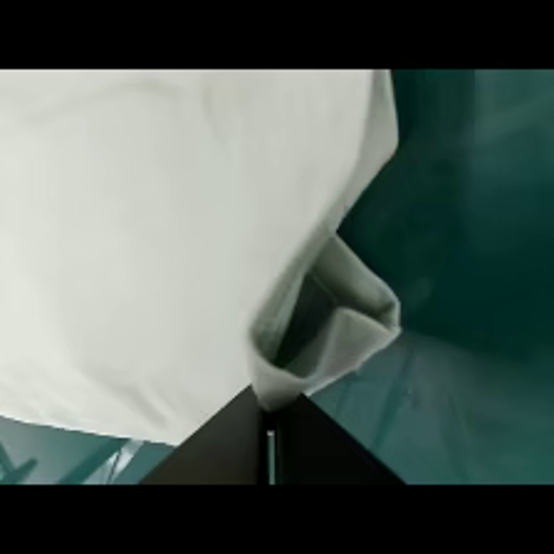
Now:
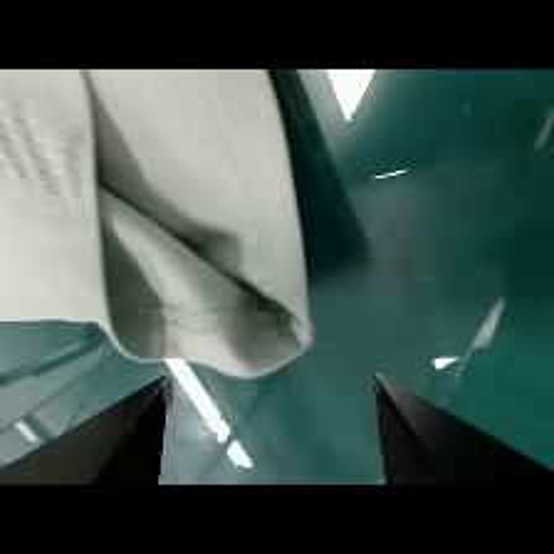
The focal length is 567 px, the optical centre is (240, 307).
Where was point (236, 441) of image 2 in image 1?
out of view
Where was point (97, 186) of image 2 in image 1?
moved
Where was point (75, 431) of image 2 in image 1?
on the gripper
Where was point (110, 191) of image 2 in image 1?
moved
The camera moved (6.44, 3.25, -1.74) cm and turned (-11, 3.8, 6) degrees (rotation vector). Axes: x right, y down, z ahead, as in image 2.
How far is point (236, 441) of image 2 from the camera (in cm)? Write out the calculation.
In image 1: out of view, so can't triangulate
Depth ≈ 28.1 cm
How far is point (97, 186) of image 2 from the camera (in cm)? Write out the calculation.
In image 1: it moved, so can't triangulate
Depth ≈ 19.9 cm
